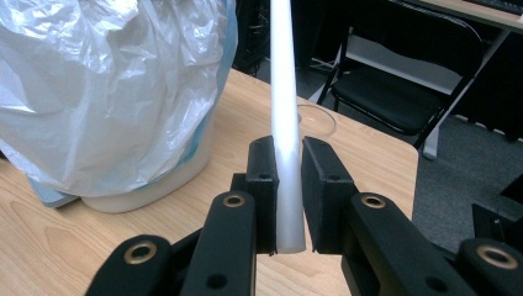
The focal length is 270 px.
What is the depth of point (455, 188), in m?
1.38
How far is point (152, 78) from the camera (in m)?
0.20
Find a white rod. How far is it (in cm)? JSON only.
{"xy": [285, 133], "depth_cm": 11.3}
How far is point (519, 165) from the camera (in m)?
1.62
